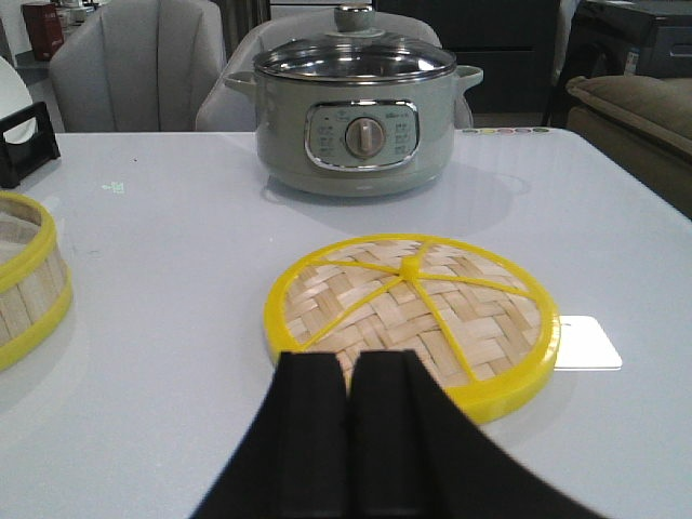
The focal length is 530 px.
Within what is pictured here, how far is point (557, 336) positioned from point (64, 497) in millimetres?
313

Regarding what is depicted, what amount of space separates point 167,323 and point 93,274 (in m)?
0.114

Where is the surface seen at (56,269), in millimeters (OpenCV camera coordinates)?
(-223, 18, 419)

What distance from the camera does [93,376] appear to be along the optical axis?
364mm

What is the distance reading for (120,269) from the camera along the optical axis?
1.595 feet

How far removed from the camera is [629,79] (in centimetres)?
144.8

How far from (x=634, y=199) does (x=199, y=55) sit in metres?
1.081

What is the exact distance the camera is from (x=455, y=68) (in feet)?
1.980

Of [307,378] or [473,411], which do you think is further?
[473,411]

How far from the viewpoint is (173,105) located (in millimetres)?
1437

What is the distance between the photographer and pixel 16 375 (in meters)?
0.365

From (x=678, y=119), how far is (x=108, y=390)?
1290 mm

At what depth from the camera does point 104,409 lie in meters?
0.338

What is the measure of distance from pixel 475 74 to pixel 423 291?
37.2 cm

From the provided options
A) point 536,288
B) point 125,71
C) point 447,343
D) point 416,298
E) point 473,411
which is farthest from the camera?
point 125,71

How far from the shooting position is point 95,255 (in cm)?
51.0

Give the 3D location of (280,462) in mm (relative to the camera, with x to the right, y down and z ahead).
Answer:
(-9, 32, 79)

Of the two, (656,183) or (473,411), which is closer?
(473,411)

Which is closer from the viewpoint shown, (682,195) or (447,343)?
(447,343)

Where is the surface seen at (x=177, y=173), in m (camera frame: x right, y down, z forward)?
(-0.216, -0.096, 0.699)

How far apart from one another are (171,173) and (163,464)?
18.49 inches

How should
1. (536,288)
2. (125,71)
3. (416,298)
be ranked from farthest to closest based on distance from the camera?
(125,71) > (536,288) > (416,298)

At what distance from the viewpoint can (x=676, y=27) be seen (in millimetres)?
1559
